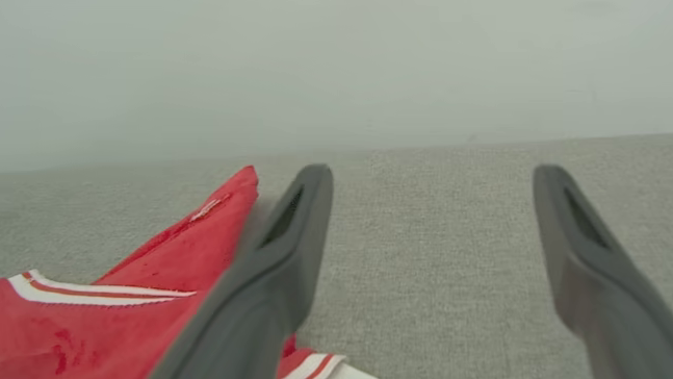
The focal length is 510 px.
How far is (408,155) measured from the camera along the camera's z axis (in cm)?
42.1

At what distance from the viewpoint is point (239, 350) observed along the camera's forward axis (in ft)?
0.244

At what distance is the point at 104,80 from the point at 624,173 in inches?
24.29

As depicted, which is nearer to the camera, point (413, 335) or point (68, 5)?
point (413, 335)

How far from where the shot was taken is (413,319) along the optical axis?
25.5cm

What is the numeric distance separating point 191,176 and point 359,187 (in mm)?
156

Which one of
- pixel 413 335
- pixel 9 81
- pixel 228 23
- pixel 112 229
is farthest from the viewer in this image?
pixel 9 81

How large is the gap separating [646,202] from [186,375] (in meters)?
0.319

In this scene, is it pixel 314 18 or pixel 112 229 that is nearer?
pixel 112 229

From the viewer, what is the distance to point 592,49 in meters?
0.525

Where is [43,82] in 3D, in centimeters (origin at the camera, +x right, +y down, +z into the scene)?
(-37.2, -13.9, 70.4)

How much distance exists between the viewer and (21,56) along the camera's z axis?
2.268ft

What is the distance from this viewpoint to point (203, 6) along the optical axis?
0.603m

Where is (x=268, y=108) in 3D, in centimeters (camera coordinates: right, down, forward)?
(-8.3, -10.2, 65.2)

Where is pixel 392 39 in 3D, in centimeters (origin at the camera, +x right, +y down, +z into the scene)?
(6.3, -17.4, 57.1)

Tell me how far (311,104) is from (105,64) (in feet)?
0.854

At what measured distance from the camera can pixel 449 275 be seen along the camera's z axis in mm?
276

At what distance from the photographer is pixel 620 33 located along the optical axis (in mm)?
509

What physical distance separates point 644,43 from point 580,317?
0.559 m

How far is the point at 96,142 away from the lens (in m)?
0.734

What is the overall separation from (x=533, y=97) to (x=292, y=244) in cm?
54.9

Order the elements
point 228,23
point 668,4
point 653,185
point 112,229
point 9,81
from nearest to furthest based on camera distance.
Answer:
point 653,185
point 112,229
point 668,4
point 228,23
point 9,81

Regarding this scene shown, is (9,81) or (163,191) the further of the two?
(9,81)
